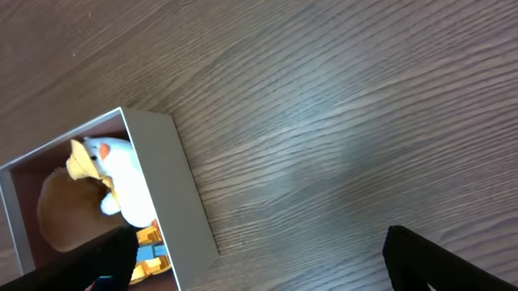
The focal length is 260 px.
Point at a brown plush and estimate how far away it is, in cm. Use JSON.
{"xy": [74, 222], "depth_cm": 29.7}
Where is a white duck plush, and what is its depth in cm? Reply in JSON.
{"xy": [110, 150], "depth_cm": 30.0}
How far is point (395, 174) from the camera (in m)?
0.281
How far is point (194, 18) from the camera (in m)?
0.343
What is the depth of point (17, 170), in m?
0.322
